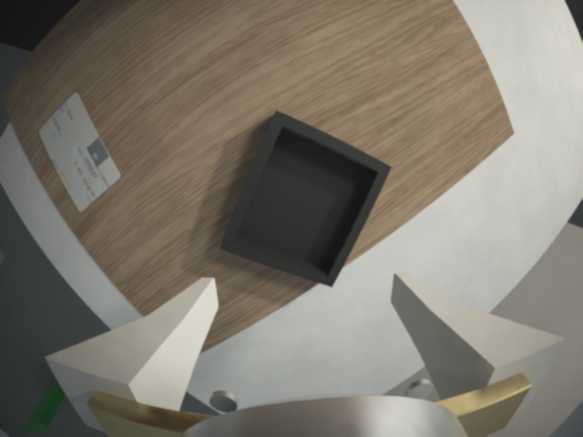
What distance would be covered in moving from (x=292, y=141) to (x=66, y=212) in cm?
20.0

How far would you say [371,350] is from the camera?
10.20 inches

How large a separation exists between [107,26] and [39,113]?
9.4 centimetres

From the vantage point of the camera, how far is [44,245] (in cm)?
18.4

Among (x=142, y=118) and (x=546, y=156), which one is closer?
(x=142, y=118)

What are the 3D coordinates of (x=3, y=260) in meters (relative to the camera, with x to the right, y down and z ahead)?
(-1.394, 0.205, 0.779)

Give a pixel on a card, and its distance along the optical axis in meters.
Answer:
(78, 153), 0.168 meters

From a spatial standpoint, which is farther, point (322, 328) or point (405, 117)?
point (322, 328)

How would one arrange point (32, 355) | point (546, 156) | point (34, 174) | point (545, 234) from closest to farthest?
point (34, 174) → point (546, 156) → point (545, 234) → point (32, 355)

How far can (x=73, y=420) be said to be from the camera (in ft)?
3.624

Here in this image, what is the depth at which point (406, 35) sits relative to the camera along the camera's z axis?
177 millimetres

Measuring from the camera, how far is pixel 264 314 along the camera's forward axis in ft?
0.746

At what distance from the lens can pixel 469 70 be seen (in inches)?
7.47

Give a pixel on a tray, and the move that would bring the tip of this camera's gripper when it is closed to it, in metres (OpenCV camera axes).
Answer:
(303,201), offset (0.003, -0.046, 0.079)

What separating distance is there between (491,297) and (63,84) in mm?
501

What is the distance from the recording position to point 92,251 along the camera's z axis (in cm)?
19.2

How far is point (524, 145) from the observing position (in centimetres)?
21.9

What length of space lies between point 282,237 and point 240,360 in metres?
0.138

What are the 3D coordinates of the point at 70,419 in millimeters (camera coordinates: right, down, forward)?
(-1570, 1428, 1101)
